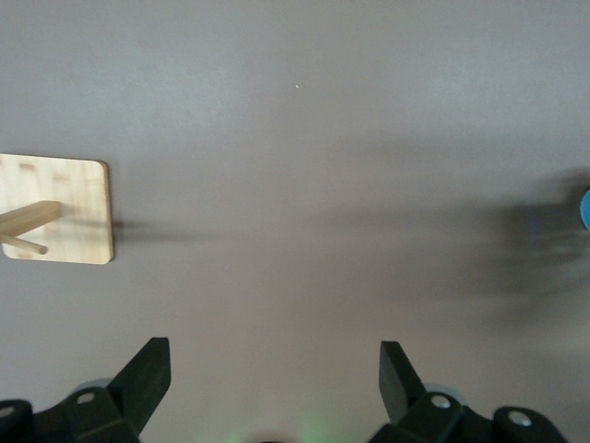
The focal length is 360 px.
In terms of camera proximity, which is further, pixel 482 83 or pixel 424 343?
pixel 424 343

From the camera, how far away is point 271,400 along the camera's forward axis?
2.123 ft

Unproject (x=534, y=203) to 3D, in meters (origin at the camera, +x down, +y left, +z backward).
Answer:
(-0.034, -0.369, -0.553)

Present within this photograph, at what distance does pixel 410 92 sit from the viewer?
50.3 cm

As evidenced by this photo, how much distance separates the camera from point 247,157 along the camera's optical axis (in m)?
0.524

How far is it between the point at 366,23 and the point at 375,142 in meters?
0.158

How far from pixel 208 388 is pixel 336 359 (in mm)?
236

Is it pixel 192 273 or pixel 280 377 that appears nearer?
pixel 192 273

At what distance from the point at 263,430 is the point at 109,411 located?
2.154 feet

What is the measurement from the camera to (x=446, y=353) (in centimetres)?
62.6

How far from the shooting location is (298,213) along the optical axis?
1.802ft

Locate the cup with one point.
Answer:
[584,209]

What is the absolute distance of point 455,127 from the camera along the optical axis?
518mm

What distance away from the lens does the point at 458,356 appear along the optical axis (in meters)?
0.629

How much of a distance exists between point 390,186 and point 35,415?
500mm

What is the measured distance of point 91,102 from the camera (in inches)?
19.59

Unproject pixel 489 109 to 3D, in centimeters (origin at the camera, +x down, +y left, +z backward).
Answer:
(-16.7, -27.7, -51.1)

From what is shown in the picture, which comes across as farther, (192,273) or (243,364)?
(243,364)
